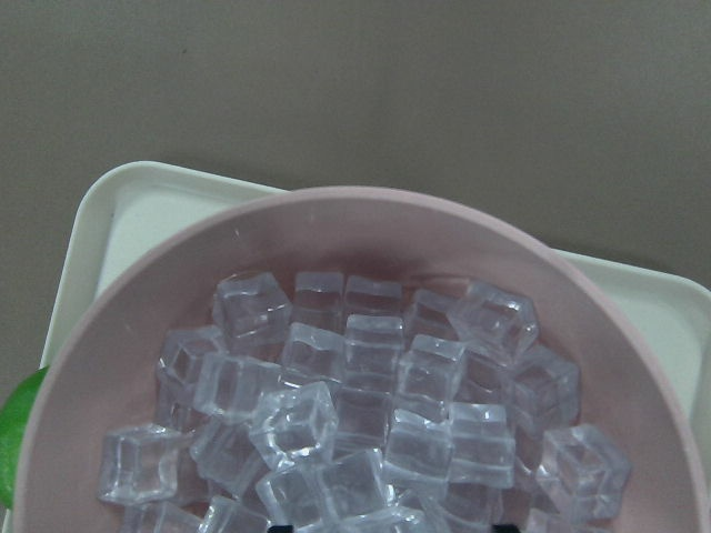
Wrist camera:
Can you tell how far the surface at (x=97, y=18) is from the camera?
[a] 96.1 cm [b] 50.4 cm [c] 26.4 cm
c
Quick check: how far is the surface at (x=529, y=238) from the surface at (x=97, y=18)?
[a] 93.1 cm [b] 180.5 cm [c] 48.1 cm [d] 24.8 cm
d
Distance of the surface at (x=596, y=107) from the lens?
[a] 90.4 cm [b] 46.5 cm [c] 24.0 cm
c
